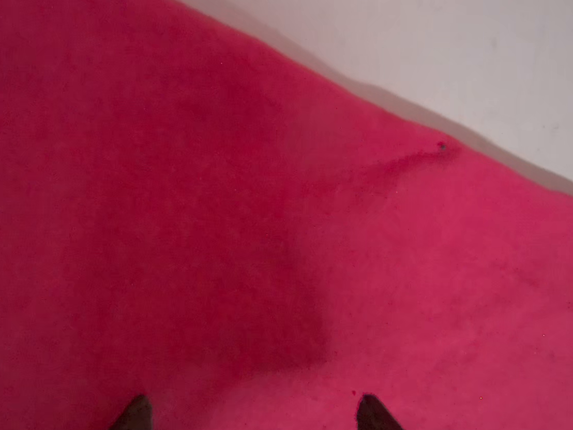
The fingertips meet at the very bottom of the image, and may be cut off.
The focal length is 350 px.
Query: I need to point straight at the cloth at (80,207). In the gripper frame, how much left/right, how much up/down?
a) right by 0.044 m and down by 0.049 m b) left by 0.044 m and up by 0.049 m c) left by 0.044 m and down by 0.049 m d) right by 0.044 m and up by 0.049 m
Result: b)
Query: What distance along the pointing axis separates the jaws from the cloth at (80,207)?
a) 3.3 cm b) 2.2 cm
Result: b)
